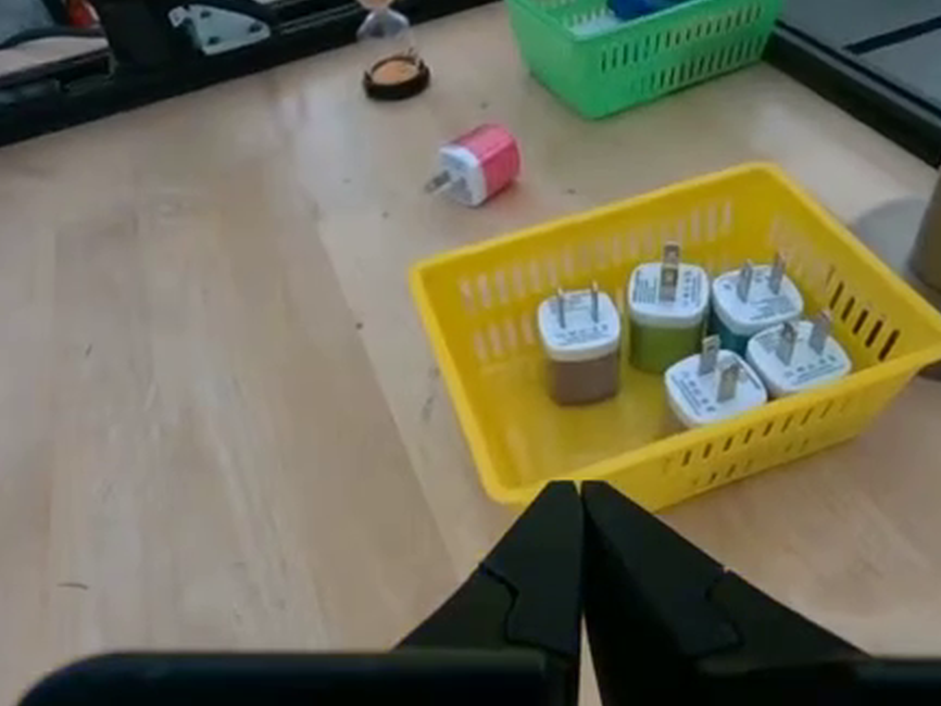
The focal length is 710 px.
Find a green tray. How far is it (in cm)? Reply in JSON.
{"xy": [613, 68], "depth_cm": 39.5}
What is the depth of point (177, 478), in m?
0.284
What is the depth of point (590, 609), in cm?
8.9
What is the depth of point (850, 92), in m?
0.393
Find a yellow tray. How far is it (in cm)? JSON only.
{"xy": [737, 213], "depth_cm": 28.6}
